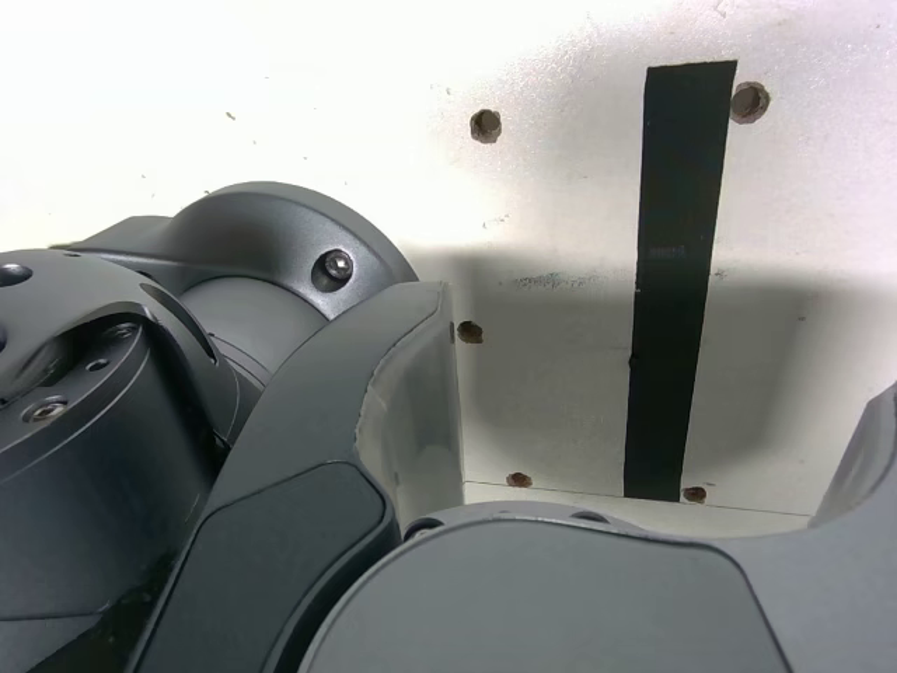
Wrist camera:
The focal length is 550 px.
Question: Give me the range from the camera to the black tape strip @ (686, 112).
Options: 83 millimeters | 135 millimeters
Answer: 135 millimeters

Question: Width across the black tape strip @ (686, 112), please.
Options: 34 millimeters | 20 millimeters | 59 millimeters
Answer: 20 millimeters

